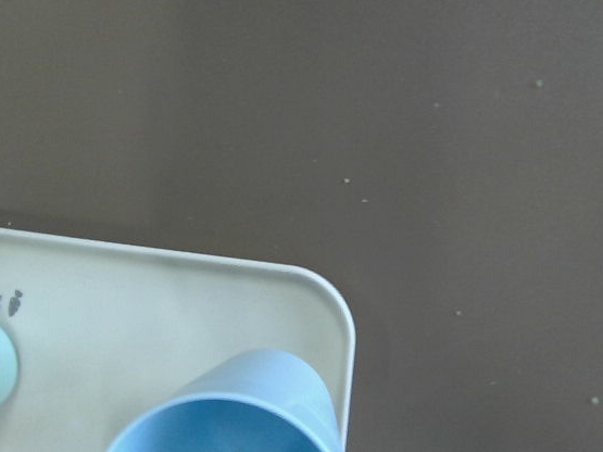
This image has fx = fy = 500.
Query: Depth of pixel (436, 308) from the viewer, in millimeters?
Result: 242 millimeters
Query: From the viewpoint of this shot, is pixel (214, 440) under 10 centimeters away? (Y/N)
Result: N
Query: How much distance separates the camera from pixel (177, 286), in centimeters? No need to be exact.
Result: 27 centimeters
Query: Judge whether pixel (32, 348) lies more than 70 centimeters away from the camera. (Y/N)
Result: N
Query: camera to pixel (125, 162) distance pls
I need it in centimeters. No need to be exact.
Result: 27 centimeters
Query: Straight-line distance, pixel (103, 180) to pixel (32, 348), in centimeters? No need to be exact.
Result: 11 centimeters
